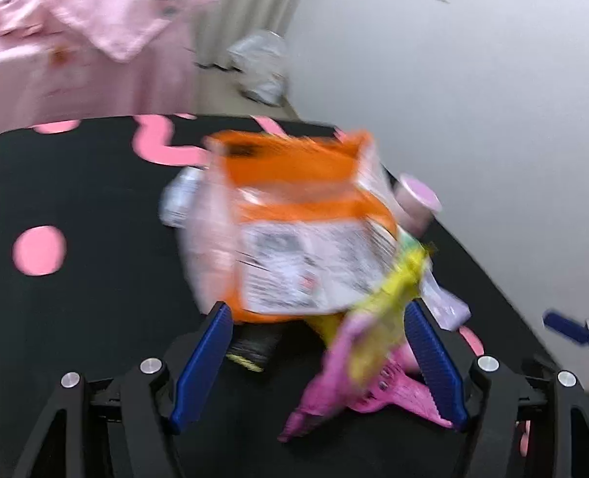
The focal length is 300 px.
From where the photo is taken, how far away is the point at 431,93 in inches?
30.65

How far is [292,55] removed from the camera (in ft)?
5.293

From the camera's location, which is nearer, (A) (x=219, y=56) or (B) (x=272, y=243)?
(B) (x=272, y=243)

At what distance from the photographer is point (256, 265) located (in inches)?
6.44

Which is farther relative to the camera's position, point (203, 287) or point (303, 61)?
point (303, 61)

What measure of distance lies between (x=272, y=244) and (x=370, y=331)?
0.257ft

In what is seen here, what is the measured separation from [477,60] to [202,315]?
891 millimetres

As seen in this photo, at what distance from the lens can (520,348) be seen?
280 millimetres

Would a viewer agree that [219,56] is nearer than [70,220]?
No

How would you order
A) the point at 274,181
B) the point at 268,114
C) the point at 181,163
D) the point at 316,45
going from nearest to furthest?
the point at 274,181, the point at 181,163, the point at 316,45, the point at 268,114

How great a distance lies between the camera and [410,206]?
0.924 feet

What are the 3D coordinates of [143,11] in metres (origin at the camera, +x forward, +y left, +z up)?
(0.250, 0.193, 0.274)

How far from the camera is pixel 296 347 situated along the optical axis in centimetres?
18.6

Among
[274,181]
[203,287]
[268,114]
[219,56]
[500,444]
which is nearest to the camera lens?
[500,444]

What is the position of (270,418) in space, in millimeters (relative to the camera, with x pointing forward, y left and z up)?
(146, 15, -101)

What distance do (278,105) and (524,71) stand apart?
1.427 meters

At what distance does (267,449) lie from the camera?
5.17 inches

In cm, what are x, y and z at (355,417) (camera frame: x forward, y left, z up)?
(16.3, -3.6, -11.4)

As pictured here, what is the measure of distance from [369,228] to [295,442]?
0.144m

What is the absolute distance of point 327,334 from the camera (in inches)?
7.49

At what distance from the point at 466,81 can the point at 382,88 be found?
1.229 ft

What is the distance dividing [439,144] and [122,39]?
0.834 m

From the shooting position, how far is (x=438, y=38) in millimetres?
707
